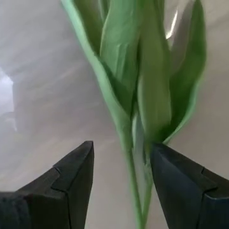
[INFO] the spot at (4, 161) depth (from camera) (cm): 12.4
[INFO] far object the spot at (23, 208) vs the green stem at pixel (135, 186): green stem at pixel (135, 186)
[INFO] the spot at (126, 205) camera range (cm): 14.0
[INFO] real distance the green stem at pixel (135, 186) to the spot at (126, 205) (cm): 2.1
[INFO] estimated depth of the spot at (9, 23) (cm): 10.3
[INFO] camera-to-spot at (180, 107) distance (cm): 11.1
